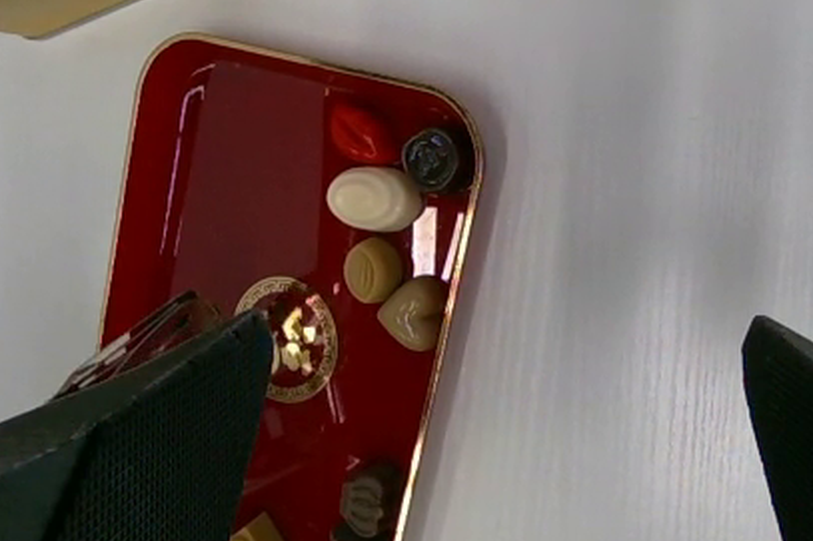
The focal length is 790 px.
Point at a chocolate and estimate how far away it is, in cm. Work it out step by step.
Position in the image: (438, 158)
Opposite edges: (402, 160), (472, 160)
Apparent size = 472 - 402 = 70 px
Real size ~ 2.7 cm
Distance = focal length * real size / apparent size = 790 * 2.7 / 70 = 30.5 cm
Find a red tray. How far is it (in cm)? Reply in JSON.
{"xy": [232, 164], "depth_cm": 34.3}
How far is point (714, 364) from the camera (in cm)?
27.9
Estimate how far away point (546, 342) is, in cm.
30.1
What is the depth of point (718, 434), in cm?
28.0
